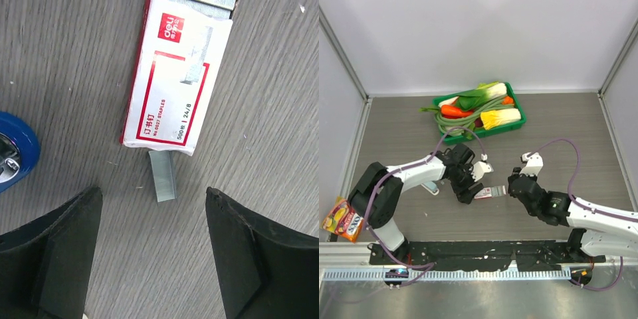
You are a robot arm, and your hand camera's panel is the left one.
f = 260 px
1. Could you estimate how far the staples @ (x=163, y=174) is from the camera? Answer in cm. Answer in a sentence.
The z-distance from the camera to the staples @ (x=163, y=174) is 15.5 cm.
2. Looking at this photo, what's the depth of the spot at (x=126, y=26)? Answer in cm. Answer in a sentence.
The camera is separated from the spot at (x=126, y=26) by 11.9 cm.
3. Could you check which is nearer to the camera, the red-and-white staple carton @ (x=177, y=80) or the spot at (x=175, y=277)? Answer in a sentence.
Between the red-and-white staple carton @ (x=177, y=80) and the spot at (x=175, y=277), the one that comes first in depth is the red-and-white staple carton @ (x=177, y=80).
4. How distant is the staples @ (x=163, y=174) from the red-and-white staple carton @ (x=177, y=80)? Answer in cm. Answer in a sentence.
distance from the red-and-white staple carton @ (x=177, y=80) to the staples @ (x=163, y=174) is roughly 5.7 cm
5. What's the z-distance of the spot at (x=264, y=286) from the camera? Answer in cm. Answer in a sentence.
The range from the camera to the spot at (x=264, y=286) is 7.0 cm.
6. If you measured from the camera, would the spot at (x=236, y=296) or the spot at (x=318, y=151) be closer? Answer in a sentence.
Between the spot at (x=236, y=296) and the spot at (x=318, y=151), the one closer to the camera is the spot at (x=236, y=296).
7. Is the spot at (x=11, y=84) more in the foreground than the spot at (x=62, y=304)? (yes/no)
No.
